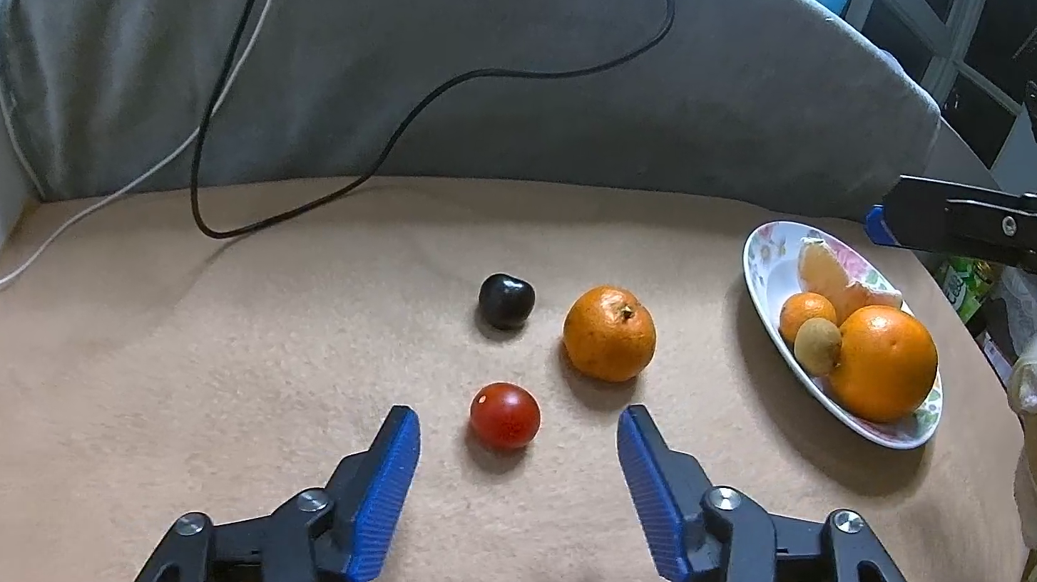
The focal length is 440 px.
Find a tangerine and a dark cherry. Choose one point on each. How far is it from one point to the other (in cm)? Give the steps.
Tangerine: at (608, 333), depth ≈ 17.1 cm
Dark cherry: at (505, 300), depth ≈ 18.9 cm
Offset across the image ≈ 4.3 cm
Depth offset = 18.9 − 17.1 = 1.8 cm
Distance = √(offset across the image² + depth offset²) = √(4.3² + 1.8²) = 4.7 cm
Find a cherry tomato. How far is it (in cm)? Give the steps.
Position in the image: (505, 414)
Edge pixels: (468, 417), (540, 417)
Span in pixels = 540 − 468 = 72 px
Physical span ≈ 2.6 cm
Depth = focal length × physical span / span in pixels = 440 × 2.6 / 72 = 15.9 cm
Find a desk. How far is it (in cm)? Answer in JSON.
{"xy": [172, 399], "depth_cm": 13.4}
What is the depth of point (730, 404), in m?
0.194
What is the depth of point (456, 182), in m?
0.267
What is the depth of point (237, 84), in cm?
18.7
